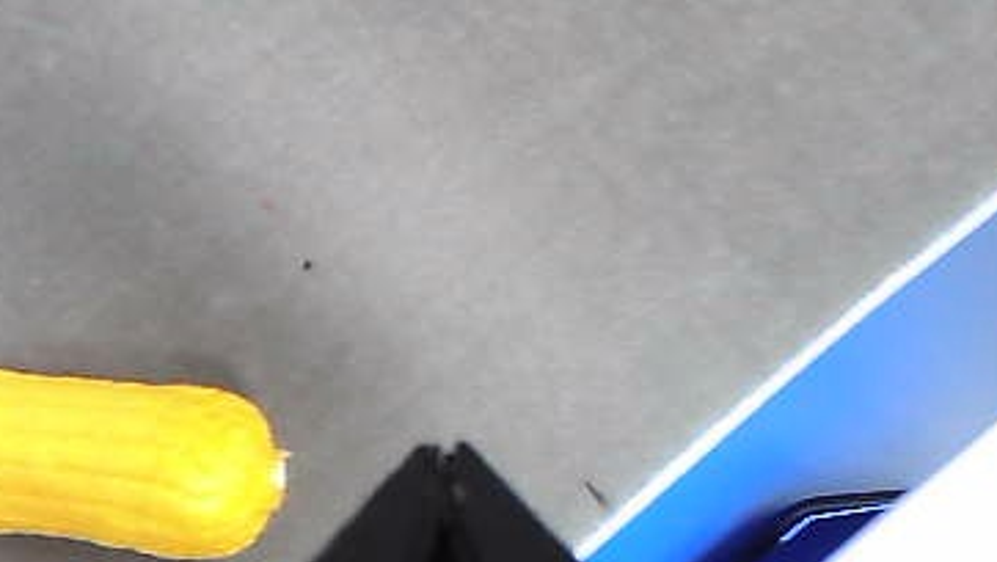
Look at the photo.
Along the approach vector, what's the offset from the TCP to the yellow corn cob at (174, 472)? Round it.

Approximately 19 cm

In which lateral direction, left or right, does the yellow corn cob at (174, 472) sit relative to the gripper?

Left

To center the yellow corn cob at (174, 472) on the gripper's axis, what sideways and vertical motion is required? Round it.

Left: 7 cm / down: 11 cm

